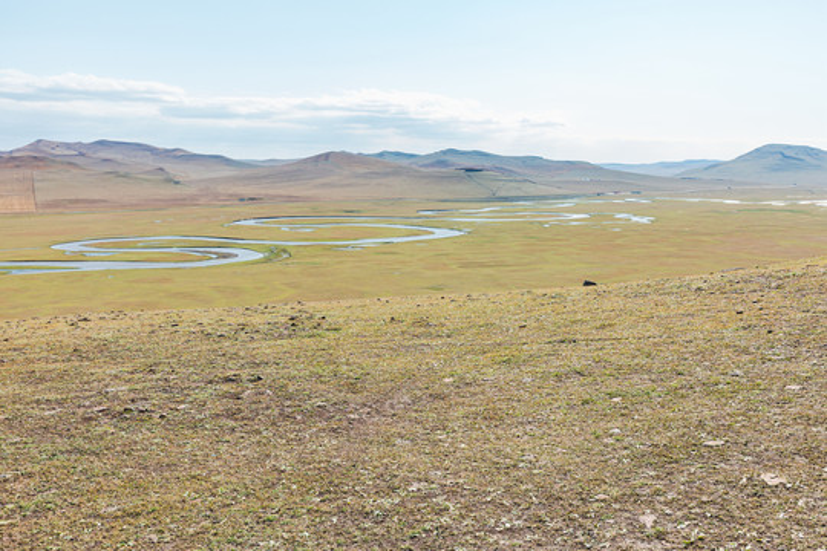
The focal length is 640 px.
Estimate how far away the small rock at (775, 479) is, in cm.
923.4
